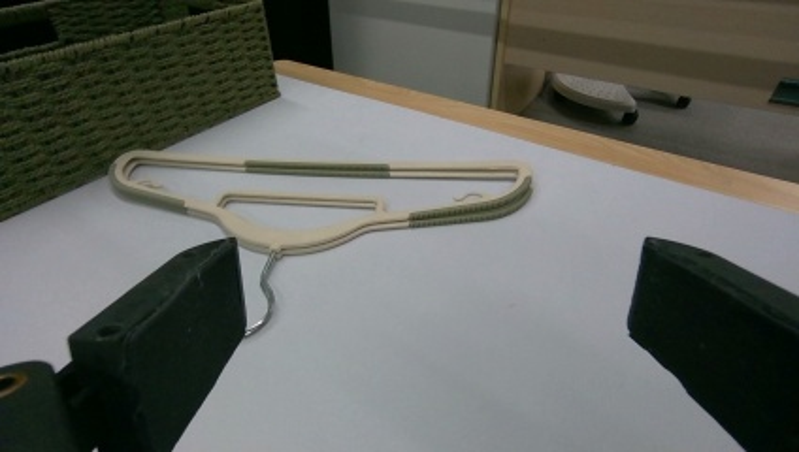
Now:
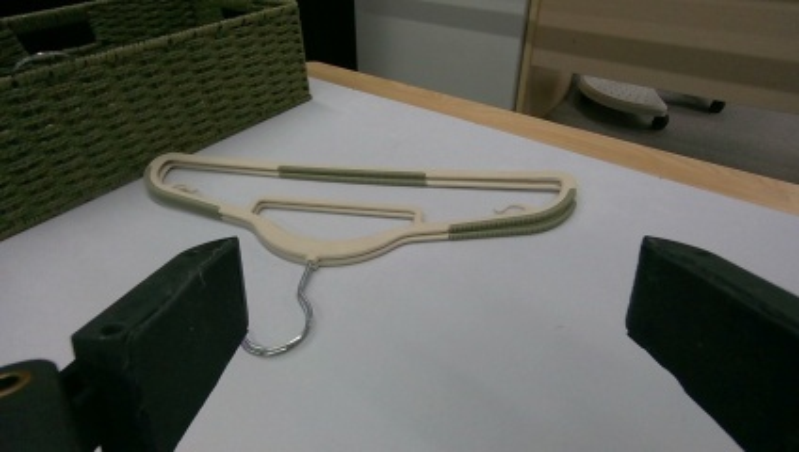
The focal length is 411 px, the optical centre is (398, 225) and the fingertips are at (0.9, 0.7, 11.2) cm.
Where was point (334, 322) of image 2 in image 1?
[299, 310]
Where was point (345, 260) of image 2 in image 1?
[308, 249]
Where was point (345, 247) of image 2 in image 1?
[309, 237]
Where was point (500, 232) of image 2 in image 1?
[458, 219]
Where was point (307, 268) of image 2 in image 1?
[271, 258]
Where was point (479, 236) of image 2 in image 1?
[439, 223]
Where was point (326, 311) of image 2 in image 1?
[290, 299]
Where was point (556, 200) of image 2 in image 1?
[513, 187]
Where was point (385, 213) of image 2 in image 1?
[348, 204]
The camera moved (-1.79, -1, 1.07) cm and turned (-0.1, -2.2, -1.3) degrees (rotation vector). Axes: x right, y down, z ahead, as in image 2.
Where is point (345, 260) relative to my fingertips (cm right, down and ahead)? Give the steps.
Same point in image 1: (308, 249)
Lens distortion: small
With the camera's turn undone = (308, 249) rotated by (0.1, 2.2, 1.3) degrees = (324, 246)
Parallax in x = 324 − 345 = -21 px
Pixels from centre = 324 − 398 = -74 px
Depth = (focal length × move right − pixels from centre × move ahead) / parallax = (411 × (-1.79) − (-74) × 1.07) / (-21) = (-735.69 − (-79.18)) / (-21) = -656.51 / (-21) = 31.3 cm
Right of the camera = (x − centre x) × depth / focal length = (345 − 398) × 31.3 / 411 = -4.0 cm
Down from the camera = (y − centre y) × depth / focal length = (260 − 225) × 31.3 / 411 = 2.7 cm
From the fingertips = (right, down, depth) − fingertips = (-4.0, 2.7, 31.3) − (0.9, 0.7, 11.2) = (-4.9, 2.0, 20.1) cm
If I closed now, would that point be between the fingertips? no
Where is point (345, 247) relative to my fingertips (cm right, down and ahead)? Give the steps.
Same point in image 1: (309, 237)
Lens distortion: small
With the camera's turn undone = (309, 237) rotated by (0.1, 2.2, 1.3) degrees = (325, 234)
Parallax in x = 325 − 345 = -20 px
Pixels from centre = 325 − 398 = -73 px
Depth = (focal length × move right − pixels from centre × move ahead) / parallax = (411 × (-1.79) − (-73) × 1.07) / (-20) = (-735.69 − (-78.11)) / (-20) = -657.58 / (-20) = 32.9 cm
Right of the camera = (x − centre x) × depth / focal length = (345 − 398) × 32.9 / 411 = -4.2 cm
Down from the camera = (y − centre y) × depth / focal length = (247 − 225) × 32.9 / 411 = 1.8 cm
From the fingertips = (right, down, depth) − fingertips = (-4.2, 1.8, 32.9) − (0.9, 0.7, 11.2) = (-5.1, 1.1, 21.7) cm
If I closed now, would that point be between the fingertips? no
